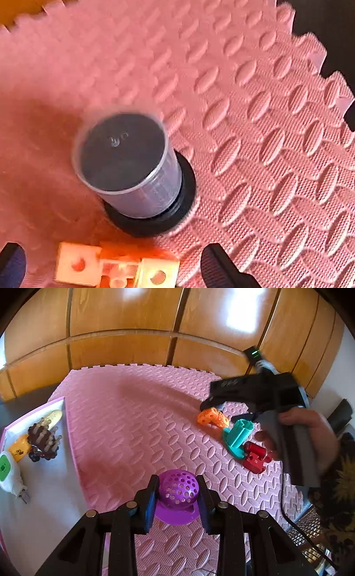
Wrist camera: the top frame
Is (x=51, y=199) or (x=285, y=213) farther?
(x=51, y=199)

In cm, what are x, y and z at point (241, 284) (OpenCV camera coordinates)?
(2.5, 4.7, 8.2)

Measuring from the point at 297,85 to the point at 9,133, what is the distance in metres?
0.241

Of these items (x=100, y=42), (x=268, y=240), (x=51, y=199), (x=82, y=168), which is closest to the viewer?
(x=82, y=168)

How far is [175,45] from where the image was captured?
0.217 metres

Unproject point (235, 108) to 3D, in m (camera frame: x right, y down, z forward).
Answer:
(0.041, -0.024, 0.182)

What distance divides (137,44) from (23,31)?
0.556 ft

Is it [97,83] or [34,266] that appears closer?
[34,266]

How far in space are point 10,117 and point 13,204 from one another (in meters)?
0.087

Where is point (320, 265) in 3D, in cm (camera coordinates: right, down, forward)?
(8.8, 6.6, 13.0)

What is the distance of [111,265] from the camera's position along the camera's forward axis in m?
0.113

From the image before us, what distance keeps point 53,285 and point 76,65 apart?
18.6cm

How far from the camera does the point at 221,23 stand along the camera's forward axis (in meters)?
0.223

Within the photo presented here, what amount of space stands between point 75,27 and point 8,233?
21.7 centimetres

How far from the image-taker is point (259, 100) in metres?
0.183

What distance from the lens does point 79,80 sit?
0.706ft

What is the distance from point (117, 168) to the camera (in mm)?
106

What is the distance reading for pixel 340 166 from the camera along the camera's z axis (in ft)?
0.506

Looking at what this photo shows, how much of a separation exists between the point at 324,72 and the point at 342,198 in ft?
0.327

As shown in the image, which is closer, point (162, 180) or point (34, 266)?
point (162, 180)

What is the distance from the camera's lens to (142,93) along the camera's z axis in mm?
198

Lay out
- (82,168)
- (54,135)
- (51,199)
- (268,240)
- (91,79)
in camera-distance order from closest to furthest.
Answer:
(82,168) → (268,240) → (51,199) → (54,135) → (91,79)

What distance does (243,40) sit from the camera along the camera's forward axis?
0.693 ft
